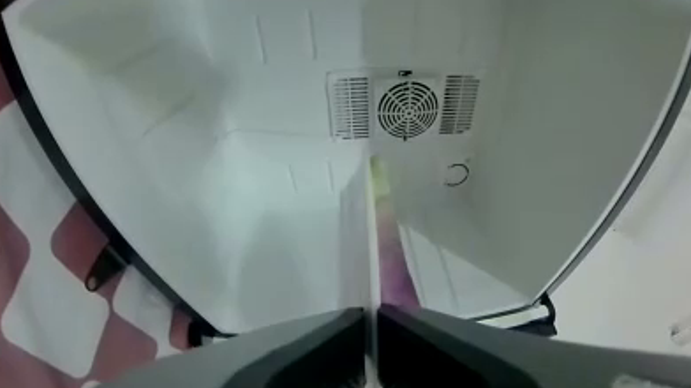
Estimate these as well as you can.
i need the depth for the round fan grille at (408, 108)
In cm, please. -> approx. 36.4 centimeters
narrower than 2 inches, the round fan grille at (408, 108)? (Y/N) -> N
